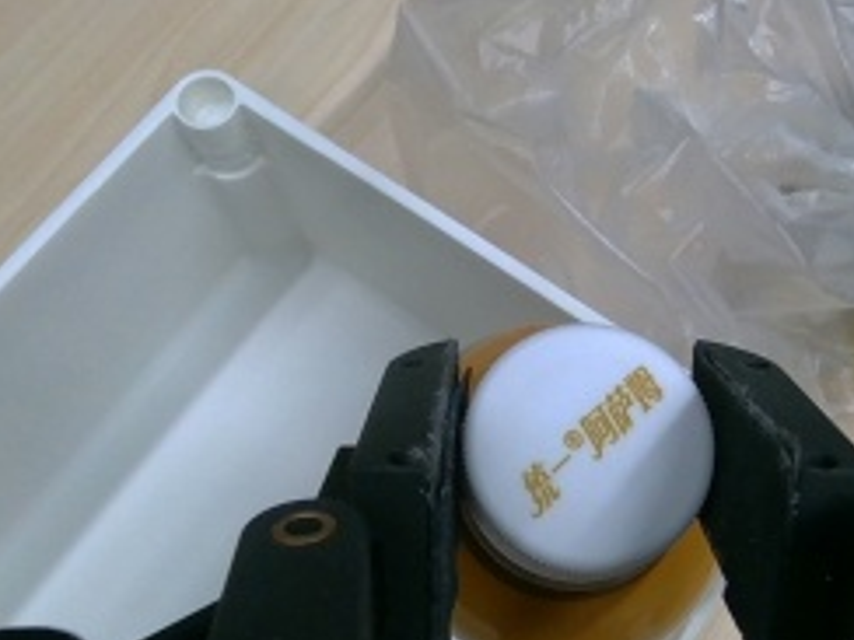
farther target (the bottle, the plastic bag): the plastic bag
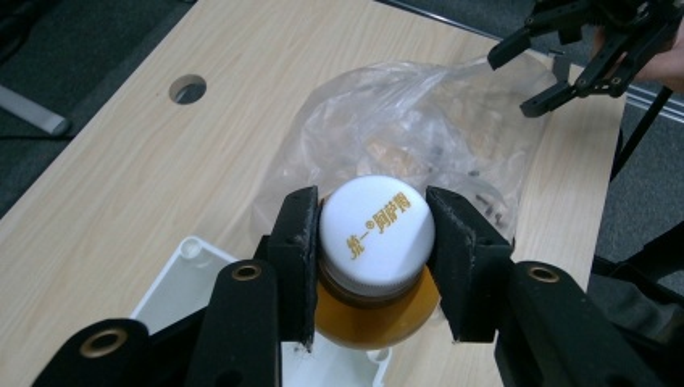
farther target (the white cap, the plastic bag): the plastic bag
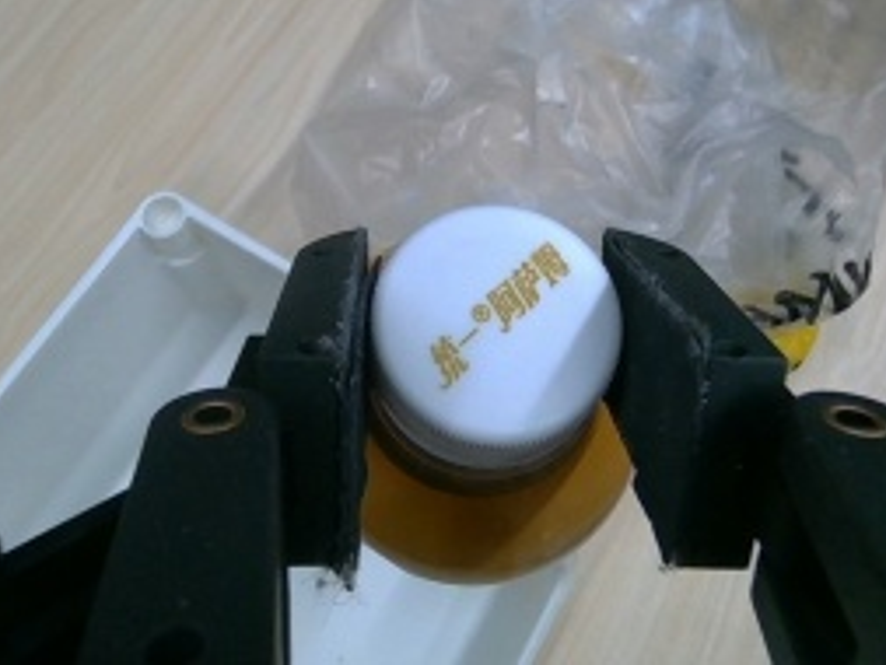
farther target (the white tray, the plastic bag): the plastic bag
